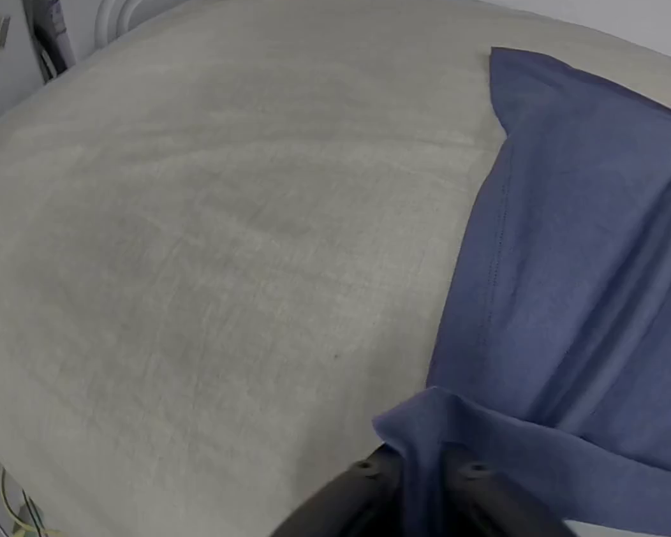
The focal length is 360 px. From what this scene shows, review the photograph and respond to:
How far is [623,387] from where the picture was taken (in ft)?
0.374

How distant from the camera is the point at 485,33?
0.419 metres

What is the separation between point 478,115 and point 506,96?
4.8cm

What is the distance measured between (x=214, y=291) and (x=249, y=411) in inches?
2.39

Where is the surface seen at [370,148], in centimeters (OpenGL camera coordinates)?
(2.0, 7.7, -22.6)

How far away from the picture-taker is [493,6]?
670mm

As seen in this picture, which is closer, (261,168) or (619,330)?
(619,330)

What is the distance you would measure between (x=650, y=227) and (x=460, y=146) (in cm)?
13.7

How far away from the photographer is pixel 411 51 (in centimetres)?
34.8

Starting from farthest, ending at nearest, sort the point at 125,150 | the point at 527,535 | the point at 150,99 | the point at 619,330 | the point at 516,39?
the point at 516,39 → the point at 150,99 → the point at 125,150 → the point at 619,330 → the point at 527,535

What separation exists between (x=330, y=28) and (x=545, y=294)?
0.462 m

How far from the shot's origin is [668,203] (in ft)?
0.564

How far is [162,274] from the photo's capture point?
17.7 centimetres

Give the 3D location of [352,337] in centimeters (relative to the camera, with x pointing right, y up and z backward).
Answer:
(0.6, -2.8, -14.5)

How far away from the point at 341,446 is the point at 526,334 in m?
0.089

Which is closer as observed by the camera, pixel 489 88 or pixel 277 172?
pixel 277 172

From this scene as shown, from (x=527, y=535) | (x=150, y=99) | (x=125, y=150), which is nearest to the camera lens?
(x=527, y=535)

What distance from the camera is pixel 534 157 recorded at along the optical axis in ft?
0.676

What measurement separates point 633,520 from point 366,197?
201mm

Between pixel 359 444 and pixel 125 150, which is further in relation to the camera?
pixel 125 150

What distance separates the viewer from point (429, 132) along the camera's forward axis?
23.5 centimetres

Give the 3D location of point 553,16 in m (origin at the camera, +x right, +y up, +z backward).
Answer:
(0.555, 0.735, -0.725)

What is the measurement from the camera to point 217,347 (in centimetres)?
14.9
